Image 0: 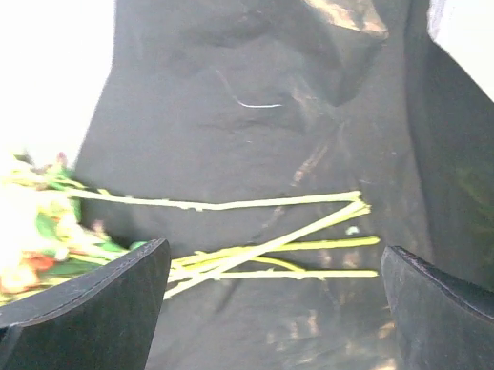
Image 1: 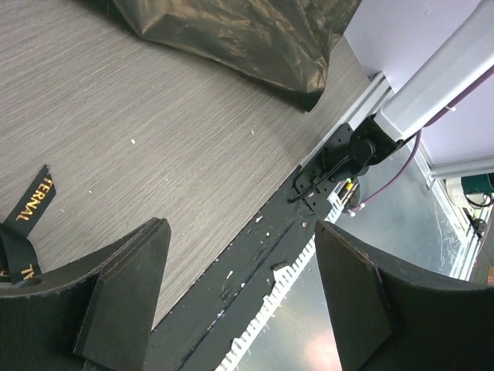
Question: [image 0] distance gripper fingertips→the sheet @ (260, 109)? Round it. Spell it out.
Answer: twenty centimetres

